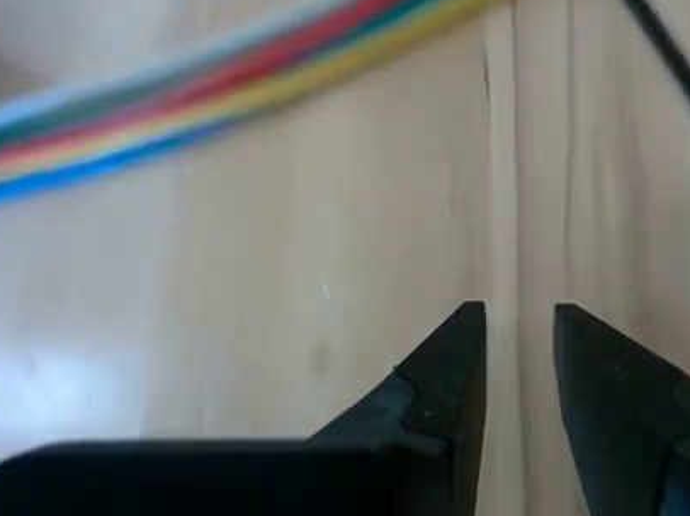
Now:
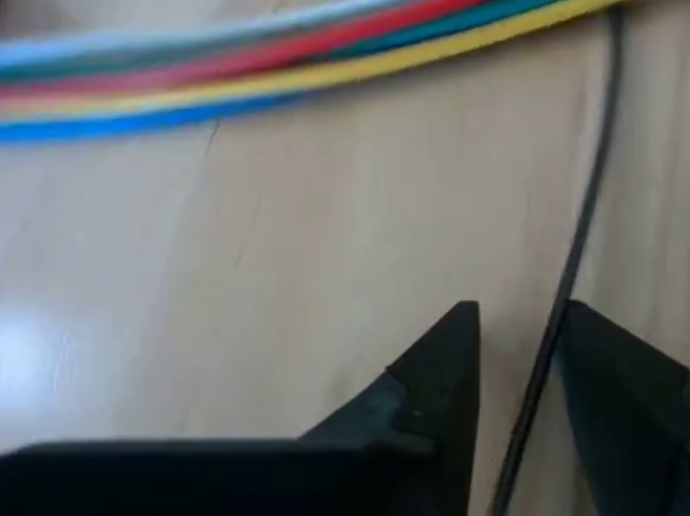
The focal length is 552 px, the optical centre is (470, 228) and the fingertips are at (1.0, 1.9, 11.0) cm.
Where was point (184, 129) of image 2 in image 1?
[153, 162]
